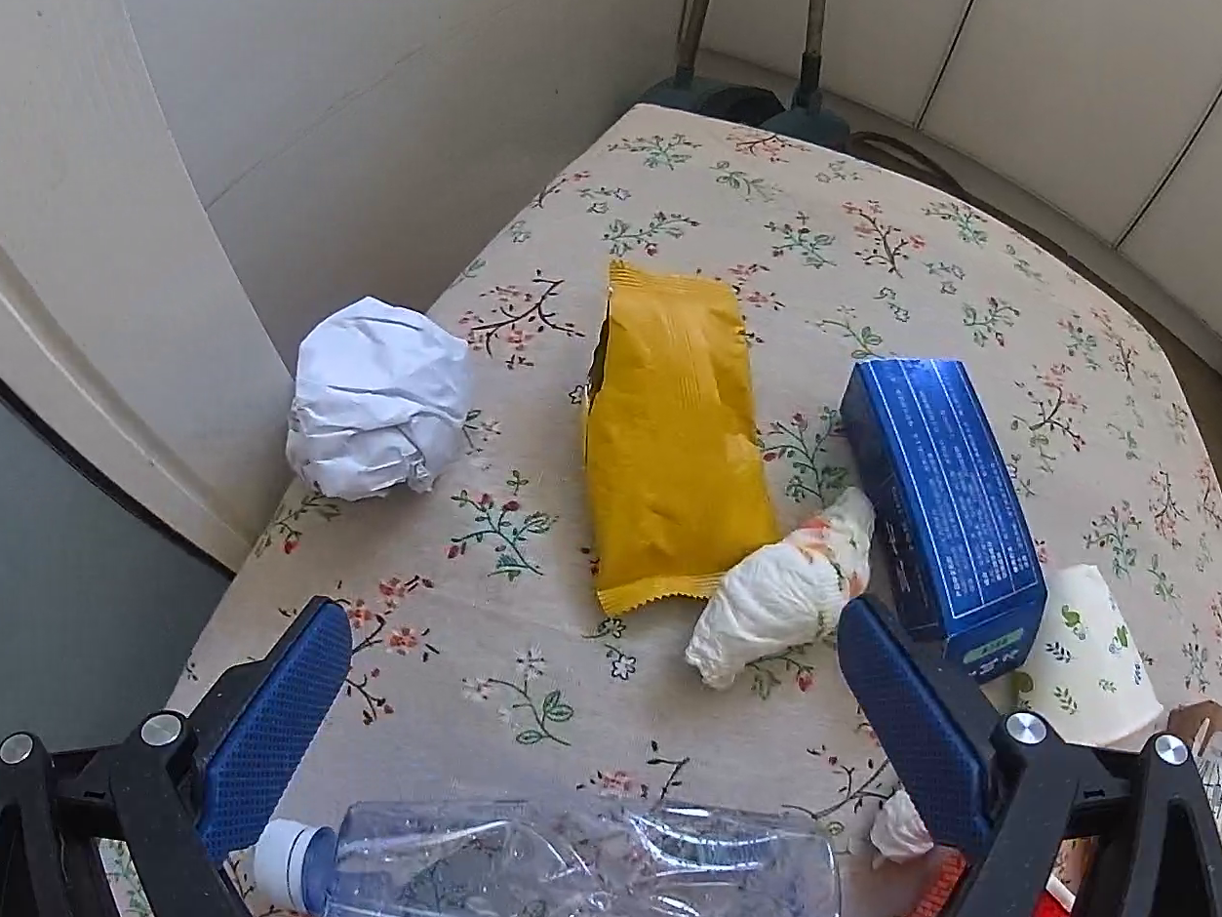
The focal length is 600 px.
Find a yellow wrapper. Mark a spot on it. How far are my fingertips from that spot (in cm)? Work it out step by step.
Where the fingertips would meet: pixel (596, 595), depth ≈ 13.1 cm
Yellow wrapper: pixel (676, 484), depth ≈ 20.9 cm
Ahead = object depth − fingertip depth = 20.9 − 13.1 = 7.8 cm
Right of the fingertips ≈ 2.8 cm
Down from the fingertips ≈ -1.9 cm
Distance = √(ahead² + right² + down²) = √(7.8² + 2.8² + (-1.9)²) = 8.5 cm
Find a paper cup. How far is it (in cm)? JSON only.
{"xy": [1083, 678], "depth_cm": 16.9}
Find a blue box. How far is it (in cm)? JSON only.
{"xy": [930, 466], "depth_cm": 19.9}
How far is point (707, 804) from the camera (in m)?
0.179
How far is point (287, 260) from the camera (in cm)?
33.2
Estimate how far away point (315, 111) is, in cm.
29.4
